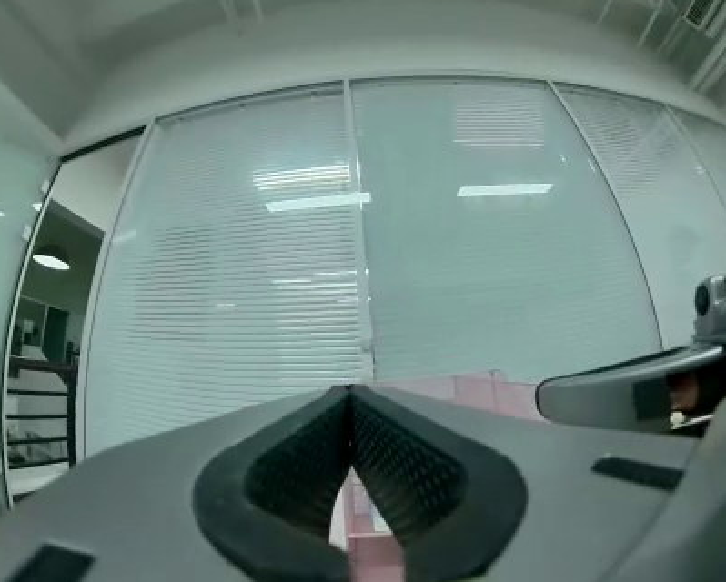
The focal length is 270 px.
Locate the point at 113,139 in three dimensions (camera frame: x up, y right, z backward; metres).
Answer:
(0.853, -1.491, -1.102)

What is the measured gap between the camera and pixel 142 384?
2.597 ft

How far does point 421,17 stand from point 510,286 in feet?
5.691

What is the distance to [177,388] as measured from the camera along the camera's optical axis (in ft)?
2.602

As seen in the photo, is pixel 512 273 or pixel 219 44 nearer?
pixel 512 273

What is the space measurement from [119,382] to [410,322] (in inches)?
41.37

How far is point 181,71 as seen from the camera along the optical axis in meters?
1.176

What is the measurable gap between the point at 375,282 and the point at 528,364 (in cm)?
53.6

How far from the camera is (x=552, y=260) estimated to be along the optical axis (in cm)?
84.9

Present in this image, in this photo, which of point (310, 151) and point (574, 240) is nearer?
point (574, 240)

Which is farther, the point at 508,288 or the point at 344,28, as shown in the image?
the point at 344,28

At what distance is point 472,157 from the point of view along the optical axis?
0.953 meters

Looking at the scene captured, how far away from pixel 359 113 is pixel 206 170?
720 mm

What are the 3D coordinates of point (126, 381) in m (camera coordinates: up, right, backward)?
(-0.360, -0.835, -0.791)

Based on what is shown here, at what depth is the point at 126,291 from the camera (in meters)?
0.875

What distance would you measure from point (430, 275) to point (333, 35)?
1516 mm

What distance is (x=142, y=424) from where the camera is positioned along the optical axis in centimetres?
75.9

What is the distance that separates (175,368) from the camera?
0.810 metres

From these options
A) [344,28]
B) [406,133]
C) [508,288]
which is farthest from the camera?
[344,28]

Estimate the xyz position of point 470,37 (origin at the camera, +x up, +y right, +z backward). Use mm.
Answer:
(1447, 669, -1147)

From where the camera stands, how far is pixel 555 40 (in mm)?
1140

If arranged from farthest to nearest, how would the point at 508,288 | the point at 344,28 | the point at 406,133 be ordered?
the point at 344,28 > the point at 406,133 > the point at 508,288

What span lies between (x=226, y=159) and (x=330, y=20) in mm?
1223
